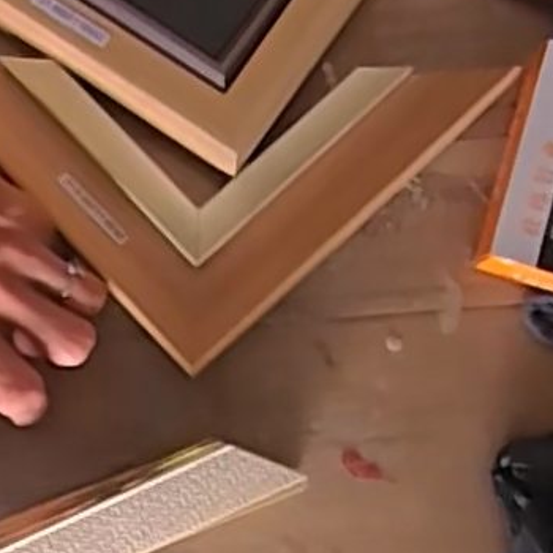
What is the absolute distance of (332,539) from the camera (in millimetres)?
453

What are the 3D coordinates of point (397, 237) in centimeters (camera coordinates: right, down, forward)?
(5.5, -1.8, 46.9)

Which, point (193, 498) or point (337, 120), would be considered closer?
point (193, 498)

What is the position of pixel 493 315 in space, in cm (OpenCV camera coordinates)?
(9.7, 1.7, 46.7)

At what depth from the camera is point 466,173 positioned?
0.480m

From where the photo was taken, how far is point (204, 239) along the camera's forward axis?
444 mm

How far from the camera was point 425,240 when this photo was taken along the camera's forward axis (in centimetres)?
47.0

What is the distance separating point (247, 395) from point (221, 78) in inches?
5.63

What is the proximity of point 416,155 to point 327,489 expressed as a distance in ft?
0.499

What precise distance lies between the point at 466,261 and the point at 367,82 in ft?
0.306

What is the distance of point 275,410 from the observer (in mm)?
457

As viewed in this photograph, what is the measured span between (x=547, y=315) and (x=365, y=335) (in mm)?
80

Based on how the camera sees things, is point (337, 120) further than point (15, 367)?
Yes

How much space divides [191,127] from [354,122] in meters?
0.080

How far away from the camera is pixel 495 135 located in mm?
478

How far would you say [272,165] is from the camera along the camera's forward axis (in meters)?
0.450

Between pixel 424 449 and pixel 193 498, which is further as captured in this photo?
pixel 424 449

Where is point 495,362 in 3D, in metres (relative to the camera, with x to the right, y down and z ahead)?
(0.096, 0.038, 0.464)

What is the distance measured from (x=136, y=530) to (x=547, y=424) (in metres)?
0.185

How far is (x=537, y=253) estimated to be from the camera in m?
0.439

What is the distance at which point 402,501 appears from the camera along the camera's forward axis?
17.89 inches
